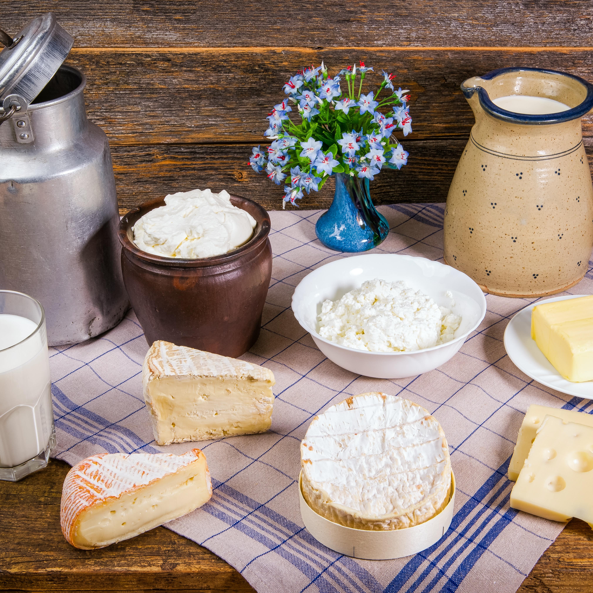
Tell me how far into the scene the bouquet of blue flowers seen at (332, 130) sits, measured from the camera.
929 mm or so.
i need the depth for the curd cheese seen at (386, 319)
805 mm, roughly.
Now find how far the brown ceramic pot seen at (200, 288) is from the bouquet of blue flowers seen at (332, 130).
Approximately 229 mm.
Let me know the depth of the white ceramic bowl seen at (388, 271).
It's 898 mm away.
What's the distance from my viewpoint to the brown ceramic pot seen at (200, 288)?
Somewhere near 801 mm.
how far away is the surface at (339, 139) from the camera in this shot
Close to 918 mm.
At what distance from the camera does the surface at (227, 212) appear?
824 mm, roughly.
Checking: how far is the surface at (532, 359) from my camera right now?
Estimated at 829 mm.
